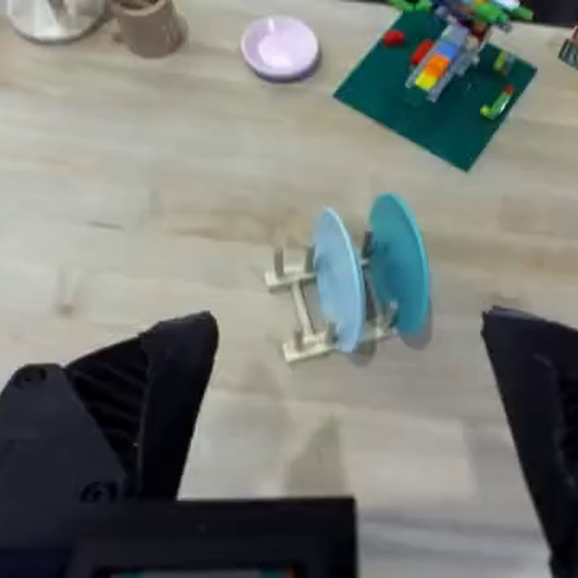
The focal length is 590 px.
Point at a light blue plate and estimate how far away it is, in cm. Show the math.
Position in the image: (336, 262)
Edge pixels: (327, 207), (352, 351)
Span in the image = √((352 − 327)² + (351 − 207)²) = 146 px
Physical span ≈ 11.0 cm
Depth = focal length × physical span / span in the image = 590 × 11.0 / 146 = 44.5 cm
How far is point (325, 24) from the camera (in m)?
0.64
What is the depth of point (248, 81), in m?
0.61
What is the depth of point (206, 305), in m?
0.51
